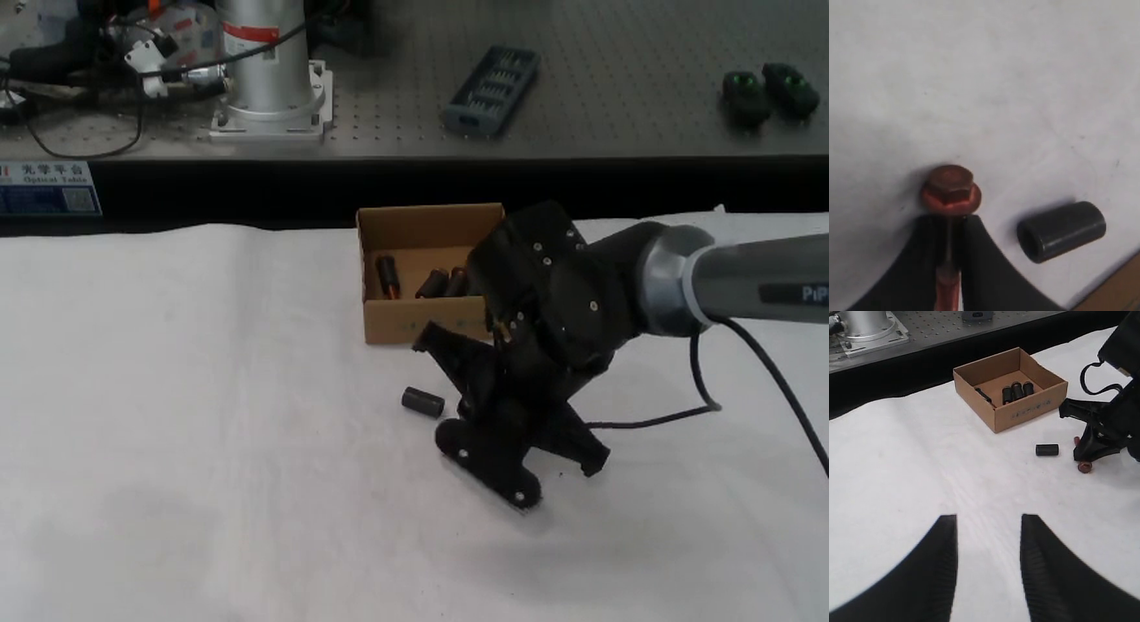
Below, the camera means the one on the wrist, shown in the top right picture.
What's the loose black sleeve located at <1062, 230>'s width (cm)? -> 2.0 cm
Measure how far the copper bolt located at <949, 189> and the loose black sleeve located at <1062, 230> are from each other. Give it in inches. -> 2.7 in
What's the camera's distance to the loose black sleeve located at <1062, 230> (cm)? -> 14.0 cm
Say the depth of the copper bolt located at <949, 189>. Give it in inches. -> 4.0 in
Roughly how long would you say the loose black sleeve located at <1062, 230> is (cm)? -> 4.0 cm
